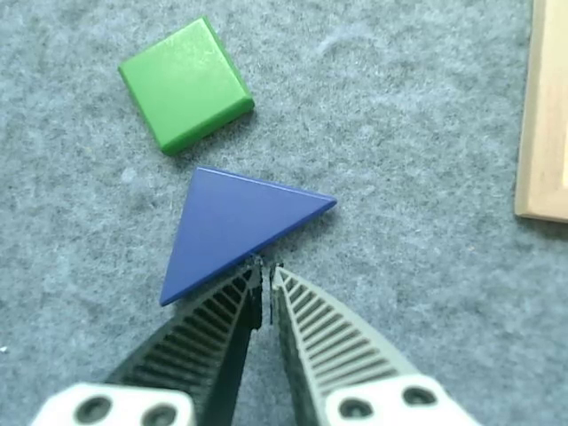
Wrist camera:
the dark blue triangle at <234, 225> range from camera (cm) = 12.7
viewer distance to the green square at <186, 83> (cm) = 13.4
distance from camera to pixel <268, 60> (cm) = 14.2
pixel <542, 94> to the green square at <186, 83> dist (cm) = 11.2
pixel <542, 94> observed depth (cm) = 12.3
